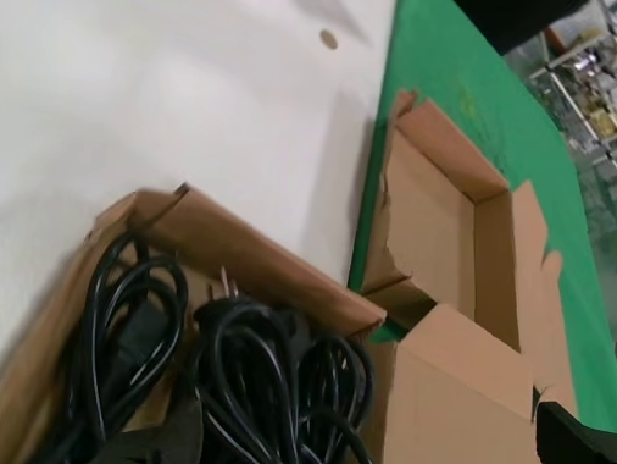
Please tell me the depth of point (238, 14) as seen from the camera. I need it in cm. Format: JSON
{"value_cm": 45.0}
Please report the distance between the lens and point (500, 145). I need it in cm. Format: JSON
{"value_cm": 77.2}
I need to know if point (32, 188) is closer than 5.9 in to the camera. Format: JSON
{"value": false}
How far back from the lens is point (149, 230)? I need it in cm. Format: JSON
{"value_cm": 28.6}
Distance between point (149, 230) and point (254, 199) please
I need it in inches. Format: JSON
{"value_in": 4.4}
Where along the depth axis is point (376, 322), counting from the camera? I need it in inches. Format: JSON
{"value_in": 13.9}
